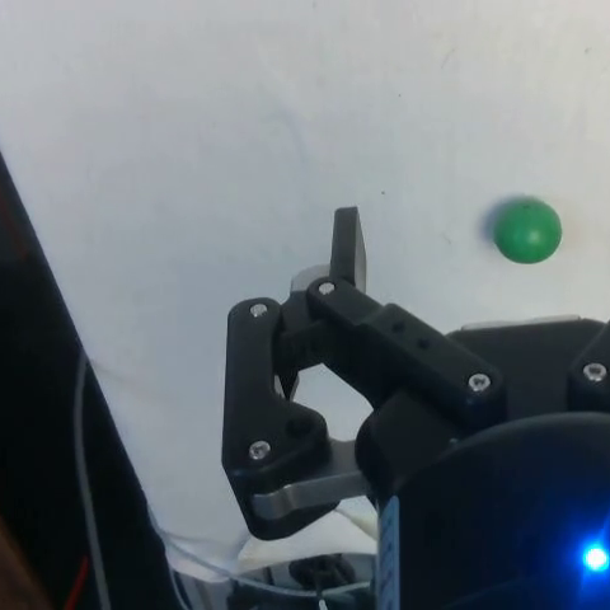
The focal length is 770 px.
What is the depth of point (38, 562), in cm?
119.4
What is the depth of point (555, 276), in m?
0.560
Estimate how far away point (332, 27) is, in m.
0.457
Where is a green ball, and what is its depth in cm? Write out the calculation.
Location: (528, 231)
Endpoints: (494, 230), (561, 230)
Span in pixels = 561 − 494 = 67 px
Actual span ≈ 4.2 cm
Distance = focal length × actual span / span in pixels = 770 × 4.2 / 67 = 48.3 cm
